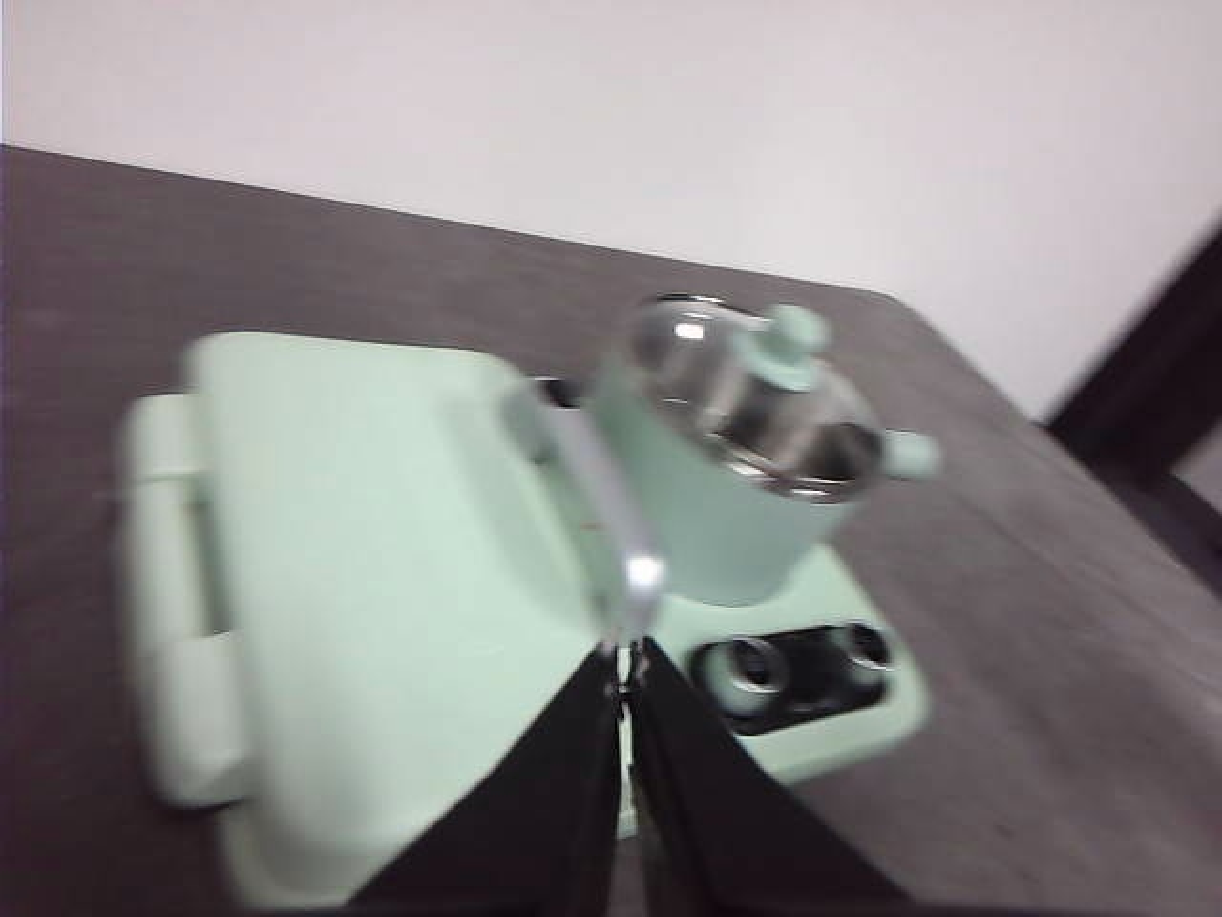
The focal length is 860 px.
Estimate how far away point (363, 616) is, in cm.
31.6
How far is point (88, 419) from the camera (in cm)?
44.4
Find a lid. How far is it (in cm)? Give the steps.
Location: (736, 377)
Edges: (638, 311), (880, 456)
Apparent size = √((880 - 638)² + (456 - 311)²) = 282 px
Physical size ≈ 15.0 cm
Distance from the camera = focal length · physical size / apparent size = 860 · 15.0 / 282 = 45.7 cm
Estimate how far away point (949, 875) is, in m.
0.46
